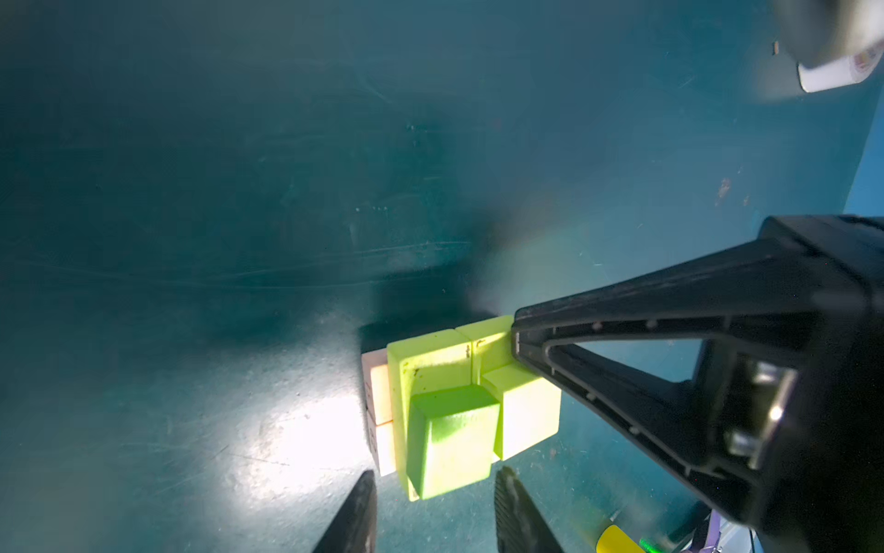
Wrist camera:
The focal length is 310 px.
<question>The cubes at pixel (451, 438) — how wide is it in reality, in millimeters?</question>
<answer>Probably around 32 mm.</answer>
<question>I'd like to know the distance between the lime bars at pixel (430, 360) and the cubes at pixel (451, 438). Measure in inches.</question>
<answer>Around 1.0 in, point to point.</answer>
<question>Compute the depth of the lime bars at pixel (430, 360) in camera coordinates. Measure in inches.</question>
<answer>Somewhere near 4.5 in.</answer>
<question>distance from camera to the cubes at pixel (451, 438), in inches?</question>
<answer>The depth is 4.3 in.</answer>
